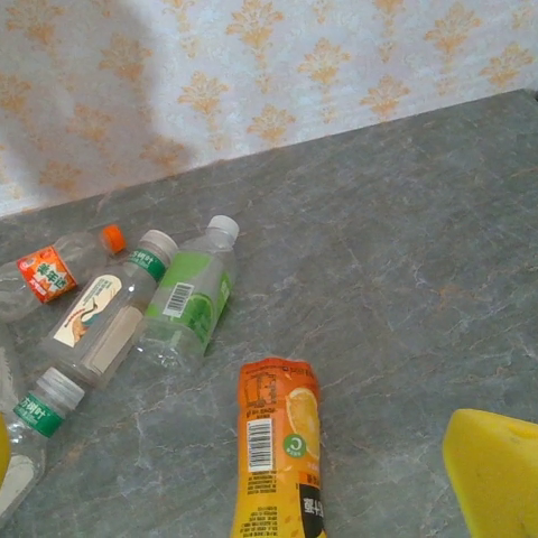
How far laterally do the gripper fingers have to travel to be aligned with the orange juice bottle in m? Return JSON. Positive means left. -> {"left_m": -0.04}
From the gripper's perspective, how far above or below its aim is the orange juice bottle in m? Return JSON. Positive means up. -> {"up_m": -0.16}
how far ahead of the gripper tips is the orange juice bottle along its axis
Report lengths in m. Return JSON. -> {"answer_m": 0.14}
